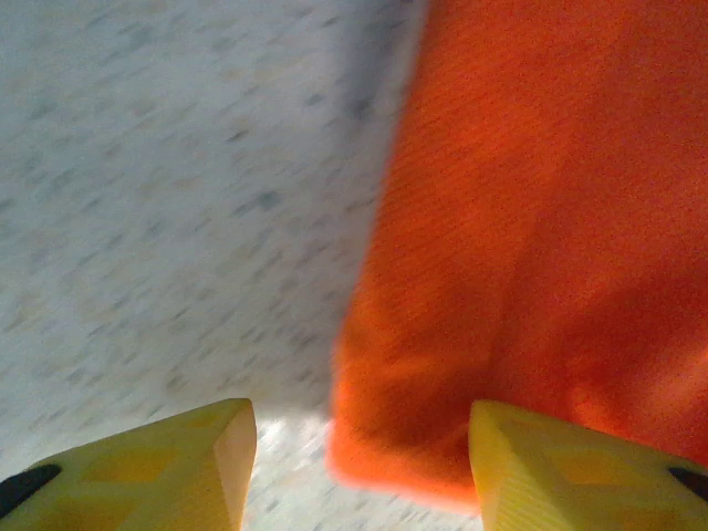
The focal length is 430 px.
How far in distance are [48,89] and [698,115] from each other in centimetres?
15.3

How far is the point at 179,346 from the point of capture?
105 mm

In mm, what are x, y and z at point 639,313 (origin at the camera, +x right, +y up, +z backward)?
(74, -13, -111)

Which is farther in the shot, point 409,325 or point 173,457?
point 409,325

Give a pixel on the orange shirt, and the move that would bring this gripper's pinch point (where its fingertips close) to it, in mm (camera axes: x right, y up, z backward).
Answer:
[532,222], offset (43, 45, -14)

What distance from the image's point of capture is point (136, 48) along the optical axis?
0.095 m

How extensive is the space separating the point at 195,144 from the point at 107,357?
5.6cm

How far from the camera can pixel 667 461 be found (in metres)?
0.065

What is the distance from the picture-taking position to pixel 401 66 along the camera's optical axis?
0.335 feet

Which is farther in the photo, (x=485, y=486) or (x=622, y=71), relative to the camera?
(x=622, y=71)

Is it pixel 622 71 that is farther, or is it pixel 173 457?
pixel 622 71

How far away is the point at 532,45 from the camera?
0.101 meters

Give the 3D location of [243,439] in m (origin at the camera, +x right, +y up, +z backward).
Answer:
(-0.022, -0.035, -0.087)

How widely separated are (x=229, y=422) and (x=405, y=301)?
0.157ft

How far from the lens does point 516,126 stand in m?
0.104

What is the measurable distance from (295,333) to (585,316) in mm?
74

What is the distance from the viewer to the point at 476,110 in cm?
10.2

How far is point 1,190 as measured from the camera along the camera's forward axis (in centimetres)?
9.6
